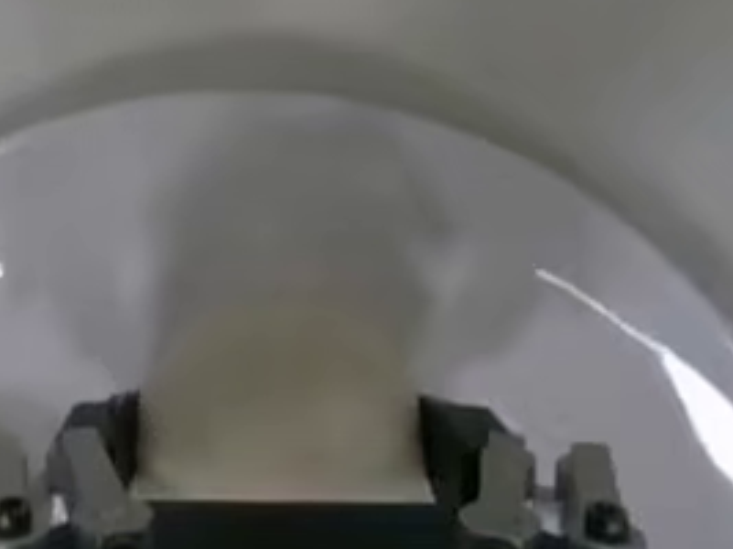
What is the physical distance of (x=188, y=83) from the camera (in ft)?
0.82

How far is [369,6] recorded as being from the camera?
262mm

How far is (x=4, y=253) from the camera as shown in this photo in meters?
0.23

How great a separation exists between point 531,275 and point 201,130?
100 millimetres

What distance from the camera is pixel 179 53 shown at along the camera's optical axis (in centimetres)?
25.1

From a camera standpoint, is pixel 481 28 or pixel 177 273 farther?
pixel 481 28

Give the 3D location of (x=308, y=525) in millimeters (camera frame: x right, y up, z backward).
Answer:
(-11, -44, -161)

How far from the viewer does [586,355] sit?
263 mm

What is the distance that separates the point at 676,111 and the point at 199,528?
0.19 metres

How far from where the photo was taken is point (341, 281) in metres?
0.25

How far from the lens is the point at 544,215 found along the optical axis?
0.853 ft

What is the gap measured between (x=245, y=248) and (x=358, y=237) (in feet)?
0.10

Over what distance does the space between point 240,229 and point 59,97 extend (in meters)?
0.07

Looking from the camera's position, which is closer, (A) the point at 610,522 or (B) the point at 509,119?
(A) the point at 610,522

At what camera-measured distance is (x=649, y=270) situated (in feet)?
0.87

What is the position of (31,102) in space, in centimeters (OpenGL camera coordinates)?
(-9.6, 4.9, -24.3)

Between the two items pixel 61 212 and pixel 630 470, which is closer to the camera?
pixel 61 212

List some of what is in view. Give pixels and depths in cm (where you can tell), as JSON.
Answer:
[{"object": "baozi", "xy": [281, 341]}, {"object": "plate", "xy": [295, 177], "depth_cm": 24.6}]
